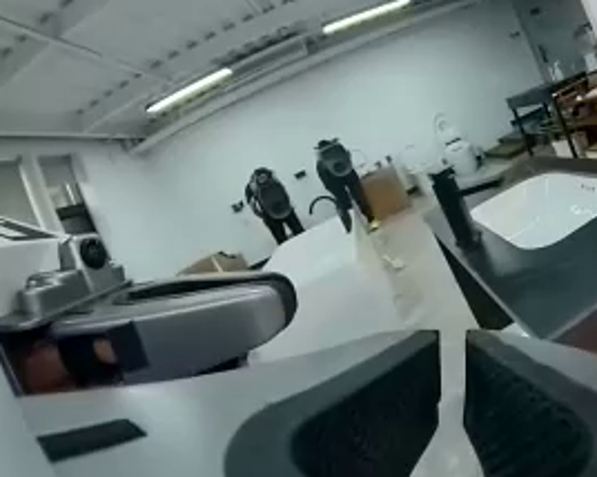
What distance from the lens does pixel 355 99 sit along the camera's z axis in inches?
185.01

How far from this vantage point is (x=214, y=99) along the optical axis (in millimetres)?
5106

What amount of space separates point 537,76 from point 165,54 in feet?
17.24

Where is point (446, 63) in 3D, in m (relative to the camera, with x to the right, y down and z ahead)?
(2.026, -2.597, 4.225)

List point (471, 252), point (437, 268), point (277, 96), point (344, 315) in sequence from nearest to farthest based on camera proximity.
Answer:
point (471, 252), point (344, 315), point (437, 268), point (277, 96)

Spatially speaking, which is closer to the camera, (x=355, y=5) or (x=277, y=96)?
(x=355, y=5)

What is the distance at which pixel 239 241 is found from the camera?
18.861 feet

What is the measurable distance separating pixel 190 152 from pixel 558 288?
5670 mm

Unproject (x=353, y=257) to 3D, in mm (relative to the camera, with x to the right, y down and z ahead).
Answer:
(276, 102, 1806)

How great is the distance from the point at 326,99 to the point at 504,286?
189.69 inches

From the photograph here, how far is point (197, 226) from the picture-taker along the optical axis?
5.77m

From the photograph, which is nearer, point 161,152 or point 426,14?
point 426,14

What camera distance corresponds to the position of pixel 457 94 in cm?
430.2

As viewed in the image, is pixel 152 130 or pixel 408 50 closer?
pixel 408 50

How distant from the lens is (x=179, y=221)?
228.29 inches

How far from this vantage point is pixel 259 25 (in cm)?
372.8

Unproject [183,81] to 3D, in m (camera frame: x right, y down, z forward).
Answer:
(-1.619, -1.946, 4.428)

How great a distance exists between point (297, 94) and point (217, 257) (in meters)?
2.51

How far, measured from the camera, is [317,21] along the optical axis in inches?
161.30

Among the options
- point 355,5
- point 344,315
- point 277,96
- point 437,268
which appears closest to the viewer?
point 344,315

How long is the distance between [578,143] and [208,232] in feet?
17.62

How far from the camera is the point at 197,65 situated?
13.226ft

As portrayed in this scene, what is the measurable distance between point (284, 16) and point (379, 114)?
1.92 m
